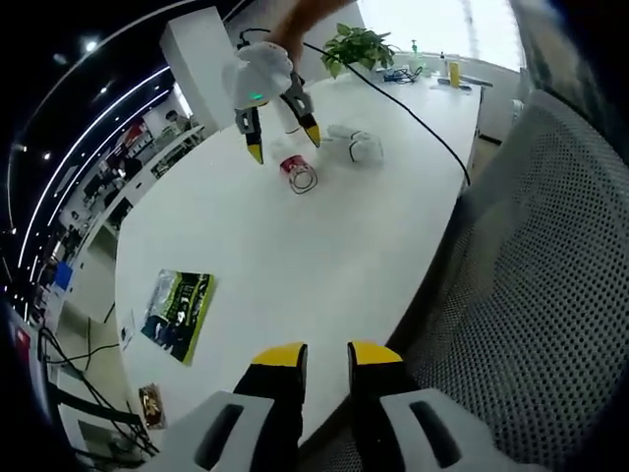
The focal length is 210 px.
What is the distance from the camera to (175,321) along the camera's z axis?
20.7 centimetres

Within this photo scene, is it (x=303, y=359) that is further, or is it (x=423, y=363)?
(x=423, y=363)

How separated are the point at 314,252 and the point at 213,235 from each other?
17.5 centimetres

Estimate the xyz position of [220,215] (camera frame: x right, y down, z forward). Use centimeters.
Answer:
(-17.3, -5.5, 31.3)

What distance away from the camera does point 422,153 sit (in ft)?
0.914

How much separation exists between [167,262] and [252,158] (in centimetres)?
28.9

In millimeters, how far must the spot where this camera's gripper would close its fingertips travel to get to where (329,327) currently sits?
44

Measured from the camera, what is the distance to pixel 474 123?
0.321m

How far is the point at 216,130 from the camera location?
2.141m

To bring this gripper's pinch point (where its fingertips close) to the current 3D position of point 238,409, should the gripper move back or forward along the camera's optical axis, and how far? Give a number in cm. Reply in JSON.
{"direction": "back", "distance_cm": 7.3}

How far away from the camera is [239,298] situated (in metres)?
0.205

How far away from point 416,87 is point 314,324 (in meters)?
0.926

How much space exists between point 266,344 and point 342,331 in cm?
7.0

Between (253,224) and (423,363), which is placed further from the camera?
(253,224)

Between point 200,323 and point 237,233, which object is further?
point 237,233

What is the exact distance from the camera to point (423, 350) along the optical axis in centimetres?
13.5

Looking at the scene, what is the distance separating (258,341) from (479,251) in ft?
0.714

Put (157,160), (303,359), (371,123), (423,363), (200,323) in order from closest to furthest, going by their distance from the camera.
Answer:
1. (303,359)
2. (423,363)
3. (200,323)
4. (371,123)
5. (157,160)

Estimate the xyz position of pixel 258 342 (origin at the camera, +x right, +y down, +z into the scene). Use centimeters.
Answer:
(-6.0, 8.7, 17.1)

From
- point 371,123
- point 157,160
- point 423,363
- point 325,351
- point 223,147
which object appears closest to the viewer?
point 423,363

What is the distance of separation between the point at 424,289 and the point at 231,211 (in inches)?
11.60

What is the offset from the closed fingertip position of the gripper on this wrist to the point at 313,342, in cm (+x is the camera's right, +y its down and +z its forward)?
(-0.7, 2.8, 3.6)

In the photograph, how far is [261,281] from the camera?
0.211 metres

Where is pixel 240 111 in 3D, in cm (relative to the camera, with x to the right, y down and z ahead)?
(-12.1, -19.7, 23.3)

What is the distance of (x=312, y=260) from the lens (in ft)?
0.692

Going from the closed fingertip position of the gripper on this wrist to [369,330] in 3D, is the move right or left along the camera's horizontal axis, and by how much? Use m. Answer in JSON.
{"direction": "right", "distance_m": 0.038}

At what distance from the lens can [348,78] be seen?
0.987 m
